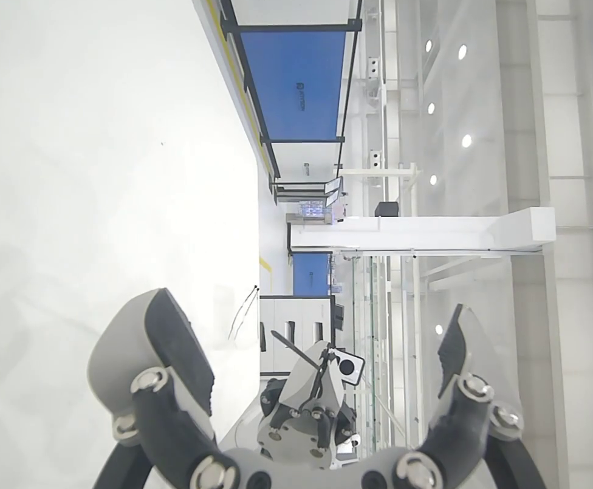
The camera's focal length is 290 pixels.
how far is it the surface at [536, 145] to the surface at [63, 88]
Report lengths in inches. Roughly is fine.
150 in.
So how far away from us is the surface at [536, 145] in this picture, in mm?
2822 mm.
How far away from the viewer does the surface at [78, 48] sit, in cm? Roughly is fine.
20 cm.
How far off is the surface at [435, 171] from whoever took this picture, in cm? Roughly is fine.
432 cm.
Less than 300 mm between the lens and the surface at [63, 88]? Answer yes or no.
Yes.
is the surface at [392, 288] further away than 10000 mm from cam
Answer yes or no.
No.
